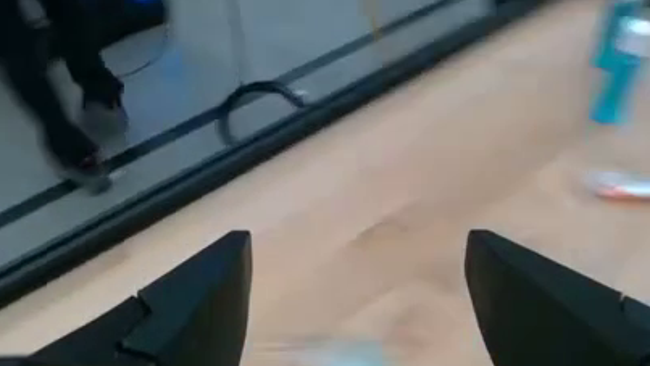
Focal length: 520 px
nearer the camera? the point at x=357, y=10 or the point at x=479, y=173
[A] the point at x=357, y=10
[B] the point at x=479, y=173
B

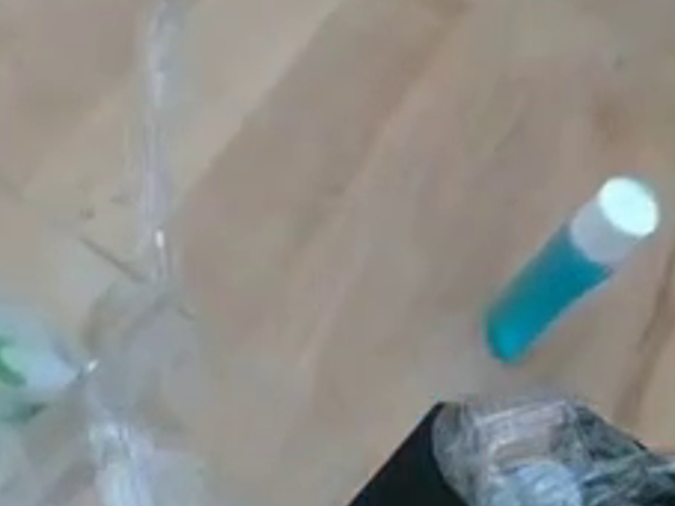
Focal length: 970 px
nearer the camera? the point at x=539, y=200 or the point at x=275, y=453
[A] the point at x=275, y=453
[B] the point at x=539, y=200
A

